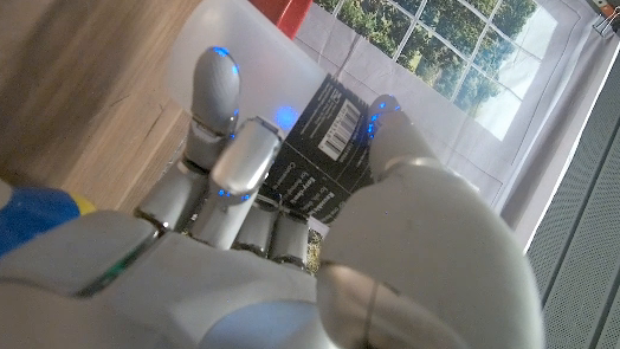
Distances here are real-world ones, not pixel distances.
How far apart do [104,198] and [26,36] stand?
17.4 centimetres

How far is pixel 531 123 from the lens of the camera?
0.845m

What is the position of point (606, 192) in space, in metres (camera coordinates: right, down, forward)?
(1.371, 0.081, 1.343)

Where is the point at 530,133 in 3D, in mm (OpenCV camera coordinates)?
(648, -111, 843)

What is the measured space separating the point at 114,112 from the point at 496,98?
949mm

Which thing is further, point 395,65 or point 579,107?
point 579,107

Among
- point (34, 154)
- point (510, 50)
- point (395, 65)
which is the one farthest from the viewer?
point (510, 50)

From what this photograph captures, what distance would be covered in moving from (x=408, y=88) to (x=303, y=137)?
28.80 inches

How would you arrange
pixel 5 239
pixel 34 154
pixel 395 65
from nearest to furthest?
pixel 5 239 → pixel 34 154 → pixel 395 65

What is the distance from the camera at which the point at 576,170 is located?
56.71 inches

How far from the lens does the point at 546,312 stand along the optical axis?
4.107 feet

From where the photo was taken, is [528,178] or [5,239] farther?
[528,178]

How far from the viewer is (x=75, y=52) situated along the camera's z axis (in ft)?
0.408

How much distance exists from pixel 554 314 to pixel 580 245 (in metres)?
0.320

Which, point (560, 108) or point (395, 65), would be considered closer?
point (395, 65)

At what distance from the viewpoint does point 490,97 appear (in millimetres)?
821

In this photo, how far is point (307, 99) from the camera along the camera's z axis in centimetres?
11.6

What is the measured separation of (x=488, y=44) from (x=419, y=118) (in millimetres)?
306

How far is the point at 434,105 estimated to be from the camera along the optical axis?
778 mm

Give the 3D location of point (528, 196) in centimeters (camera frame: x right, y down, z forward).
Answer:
(62.8, 6.3, 81.7)

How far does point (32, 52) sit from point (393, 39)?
2.618 ft

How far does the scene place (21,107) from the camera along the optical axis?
0.112m

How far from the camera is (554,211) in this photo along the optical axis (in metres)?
1.405
